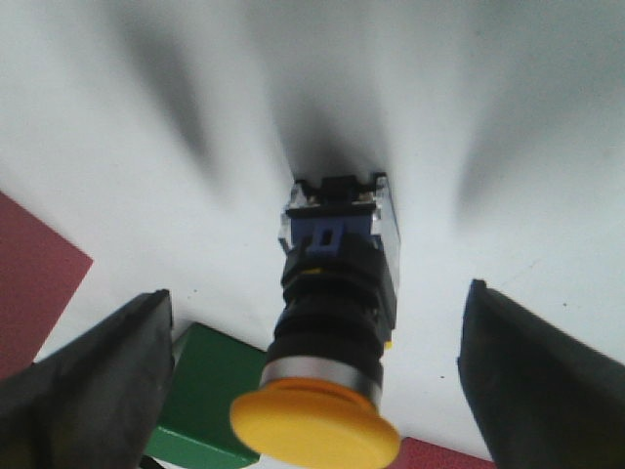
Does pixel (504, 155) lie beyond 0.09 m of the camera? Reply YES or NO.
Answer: YES.
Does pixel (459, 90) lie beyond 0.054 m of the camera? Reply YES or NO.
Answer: YES.
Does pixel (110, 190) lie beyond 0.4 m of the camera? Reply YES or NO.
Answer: NO.
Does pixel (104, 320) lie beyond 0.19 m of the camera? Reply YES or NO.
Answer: NO.
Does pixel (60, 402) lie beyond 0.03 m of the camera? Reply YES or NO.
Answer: YES.
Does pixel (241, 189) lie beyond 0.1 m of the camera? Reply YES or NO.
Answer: YES.
